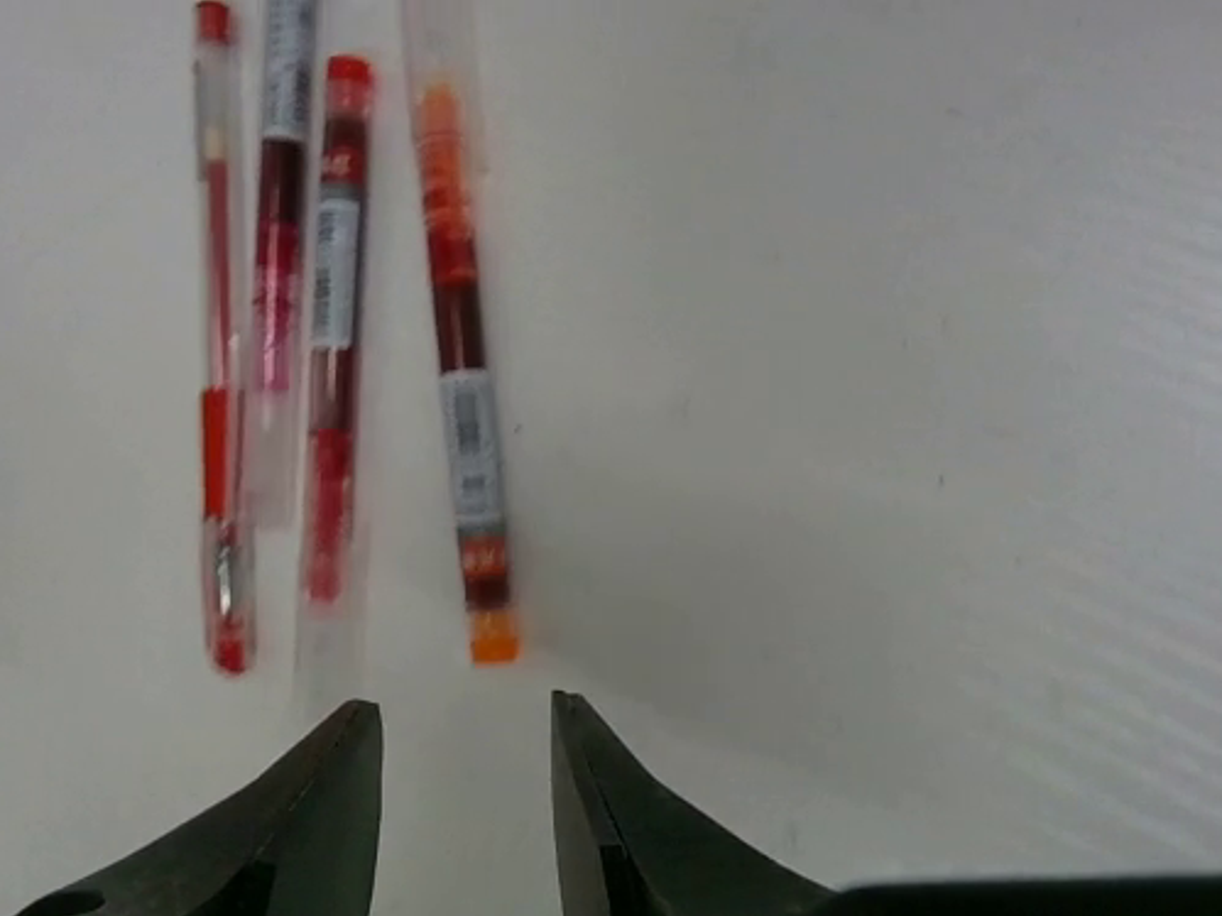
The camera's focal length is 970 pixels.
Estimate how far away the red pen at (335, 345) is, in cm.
20.4
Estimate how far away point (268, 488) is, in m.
0.221
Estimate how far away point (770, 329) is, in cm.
16.8
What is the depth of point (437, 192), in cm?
18.8
